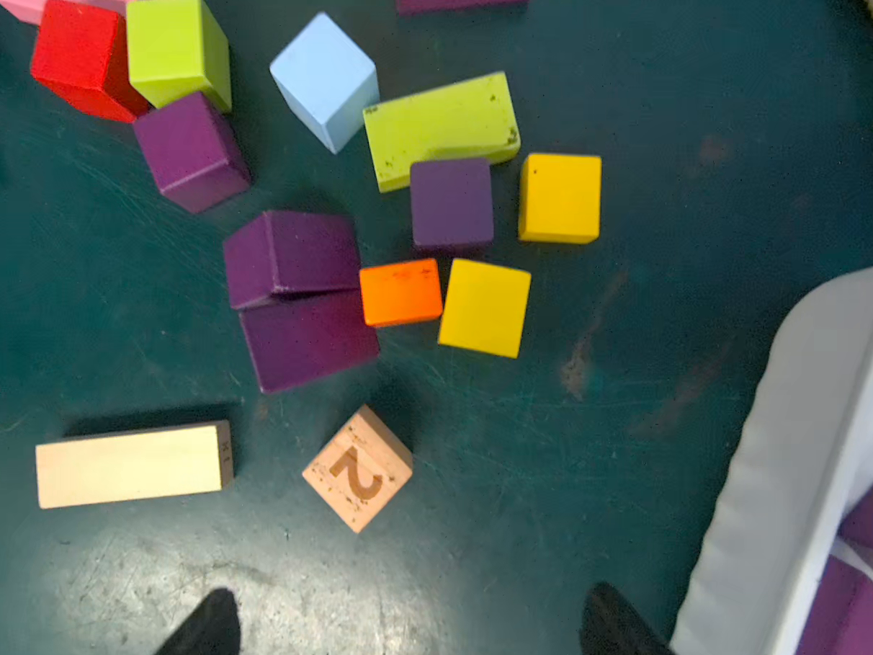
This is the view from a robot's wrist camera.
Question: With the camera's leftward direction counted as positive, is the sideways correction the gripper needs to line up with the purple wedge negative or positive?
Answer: negative

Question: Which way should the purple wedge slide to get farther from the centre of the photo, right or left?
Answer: right

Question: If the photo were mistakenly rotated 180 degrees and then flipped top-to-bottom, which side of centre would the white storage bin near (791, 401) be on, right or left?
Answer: left

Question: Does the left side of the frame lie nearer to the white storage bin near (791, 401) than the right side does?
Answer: no

